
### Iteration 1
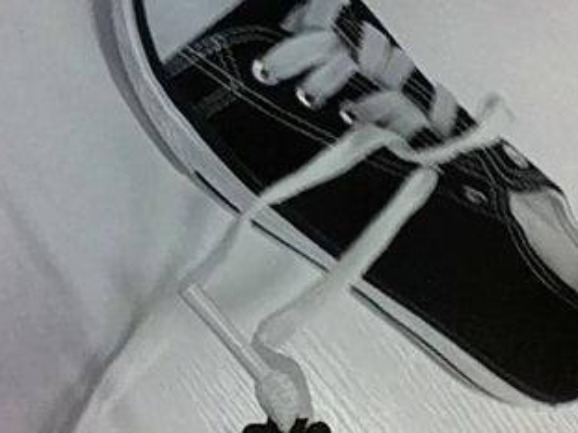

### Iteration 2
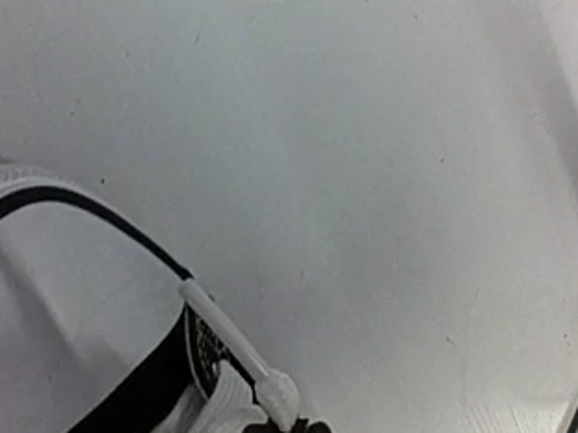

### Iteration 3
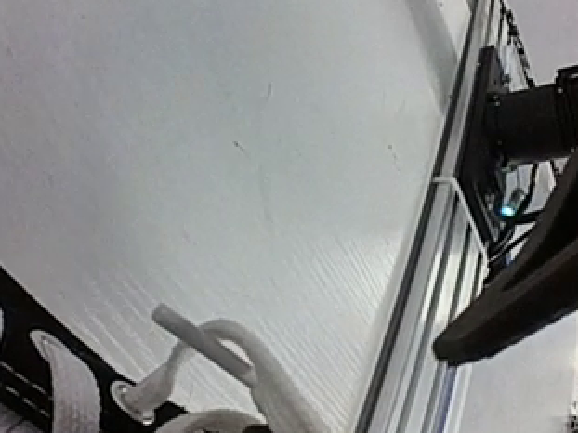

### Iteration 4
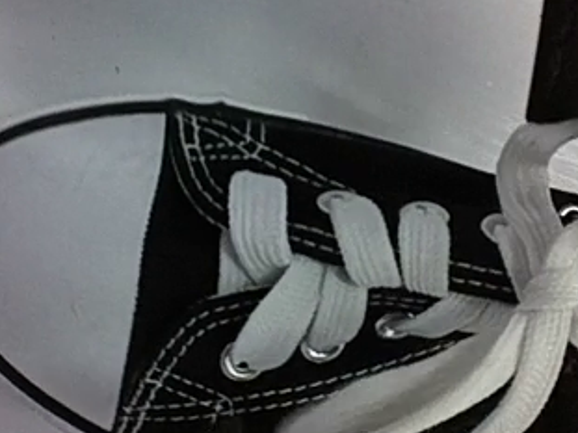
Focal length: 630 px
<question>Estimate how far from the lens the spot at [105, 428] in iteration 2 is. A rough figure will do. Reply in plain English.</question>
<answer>The spot at [105, 428] in iteration 2 is at a depth of 135 millimeters.</answer>
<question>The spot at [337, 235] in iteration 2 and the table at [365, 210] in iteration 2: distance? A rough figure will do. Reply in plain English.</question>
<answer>The table at [365, 210] in iteration 2 lies at a distance from the spot at [337, 235] in iteration 2 of about 22 millimeters.</answer>
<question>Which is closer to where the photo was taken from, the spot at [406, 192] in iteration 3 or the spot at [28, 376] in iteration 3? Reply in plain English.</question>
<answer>Of the spot at [28, 376] in iteration 3 and the spot at [406, 192] in iteration 3, the one nearer the lens is the spot at [28, 376] in iteration 3.</answer>
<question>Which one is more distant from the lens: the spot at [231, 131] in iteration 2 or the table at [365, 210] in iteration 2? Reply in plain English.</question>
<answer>Of the spot at [231, 131] in iteration 2 and the table at [365, 210] in iteration 2, the one with the larger depth is the table at [365, 210] in iteration 2.</answer>
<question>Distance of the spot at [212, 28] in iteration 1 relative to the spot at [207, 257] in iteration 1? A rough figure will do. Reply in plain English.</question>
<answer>The segment joining the spot at [207, 257] in iteration 1 and the spot at [212, 28] in iteration 1 has a length of 81 millimeters.</answer>
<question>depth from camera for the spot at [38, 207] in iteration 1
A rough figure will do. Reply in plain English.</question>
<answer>The spot at [38, 207] in iteration 1 lies at roughly 216 millimeters from the camera.</answer>
